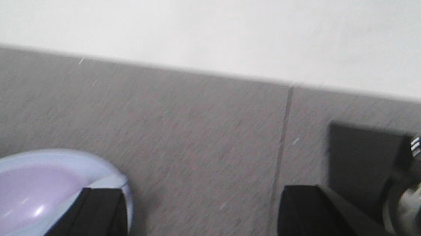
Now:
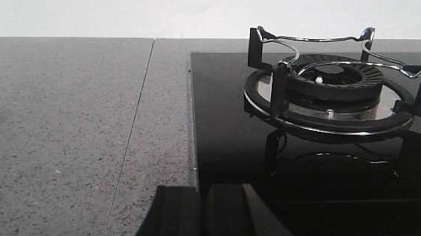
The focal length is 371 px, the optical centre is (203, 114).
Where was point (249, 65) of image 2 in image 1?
[395, 165]
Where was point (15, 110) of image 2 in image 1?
[168, 188]
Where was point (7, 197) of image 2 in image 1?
out of view
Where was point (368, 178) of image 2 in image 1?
out of view
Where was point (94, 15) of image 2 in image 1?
[236, 58]
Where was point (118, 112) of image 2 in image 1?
[256, 211]
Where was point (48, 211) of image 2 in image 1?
out of view
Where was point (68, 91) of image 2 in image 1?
[210, 166]
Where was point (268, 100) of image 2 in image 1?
[413, 231]
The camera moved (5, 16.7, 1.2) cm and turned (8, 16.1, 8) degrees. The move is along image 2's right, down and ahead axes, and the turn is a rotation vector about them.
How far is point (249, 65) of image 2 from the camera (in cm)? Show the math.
In image 1: (395, 165)
Lens distortion: small
Without the rotation = (395, 165) rotated by (-8, -16.1, -8) degrees = (288, 193)
Parallax in y = 193 - 65 = 128 px
Pixels from centre = 193 - 114 = 79 px
Depth = (focal length * move down - pixels from centre * move ahead) / parallax = (371 * 16.7 - 79 * 1.2) / 128 = (6195.7 - 94.8) / 128 = 6100.9 / 128 = 47.7 cm
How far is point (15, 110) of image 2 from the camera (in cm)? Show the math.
In image 1: (168, 188)
Lens distortion: small
Without the rotation = (168, 188) rotated by (-8, -16.1, -8) degrees = (69, 263)
Parallax in y = 263 - 110 = 153 px
Pixels from centre = 263 - 114 = 149 px
Depth = (focal length * move down - pixels from centre * move ahead) / parallax = (371 * 16.7 - 149 * 1.2) / 153 = (6195.7 - 178.8) / 153 = 6016.9 / 153 = 39.3 cm
